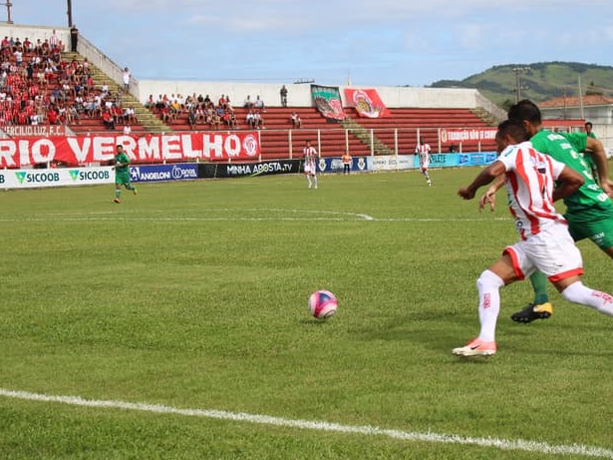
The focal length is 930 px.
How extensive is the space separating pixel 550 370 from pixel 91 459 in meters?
3.37

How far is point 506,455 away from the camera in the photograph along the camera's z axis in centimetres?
485

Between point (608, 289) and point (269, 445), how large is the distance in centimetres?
606

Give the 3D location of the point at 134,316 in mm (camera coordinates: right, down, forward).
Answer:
(-1744, 877, 9475)

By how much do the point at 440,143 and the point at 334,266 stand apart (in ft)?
174

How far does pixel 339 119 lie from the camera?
6922 cm

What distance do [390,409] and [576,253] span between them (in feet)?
7.38

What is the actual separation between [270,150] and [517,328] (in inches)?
2006

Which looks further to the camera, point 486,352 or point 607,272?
point 607,272

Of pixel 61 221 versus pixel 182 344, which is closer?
pixel 182 344

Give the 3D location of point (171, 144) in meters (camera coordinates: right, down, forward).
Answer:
(-7.42, -4.73, 51.55)

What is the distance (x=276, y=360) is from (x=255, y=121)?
5405 cm

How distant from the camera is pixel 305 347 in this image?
7818 millimetres

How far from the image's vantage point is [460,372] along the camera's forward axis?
6.75 metres

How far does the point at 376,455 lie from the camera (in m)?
4.90

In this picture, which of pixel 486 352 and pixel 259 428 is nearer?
pixel 259 428

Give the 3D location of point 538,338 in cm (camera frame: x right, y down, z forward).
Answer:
(196, 92, 787)

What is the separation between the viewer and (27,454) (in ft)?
16.9

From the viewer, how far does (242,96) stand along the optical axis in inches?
2555

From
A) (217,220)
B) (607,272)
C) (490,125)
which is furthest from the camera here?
(490,125)

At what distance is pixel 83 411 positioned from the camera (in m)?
5.97

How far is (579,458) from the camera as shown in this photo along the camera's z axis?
476 cm

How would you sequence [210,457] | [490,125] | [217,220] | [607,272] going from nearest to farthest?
[210,457] < [607,272] < [217,220] < [490,125]
